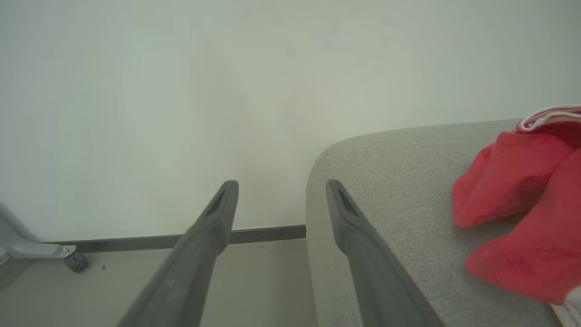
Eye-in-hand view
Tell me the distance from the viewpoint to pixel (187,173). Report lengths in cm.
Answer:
52.5 cm
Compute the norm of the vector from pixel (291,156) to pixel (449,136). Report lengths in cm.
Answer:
29.4 cm
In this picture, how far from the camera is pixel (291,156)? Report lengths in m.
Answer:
0.501 m
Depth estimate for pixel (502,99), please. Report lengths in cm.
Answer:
42.5 cm
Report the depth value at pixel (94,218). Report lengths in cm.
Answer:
59.8 cm
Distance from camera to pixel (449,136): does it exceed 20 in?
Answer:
no
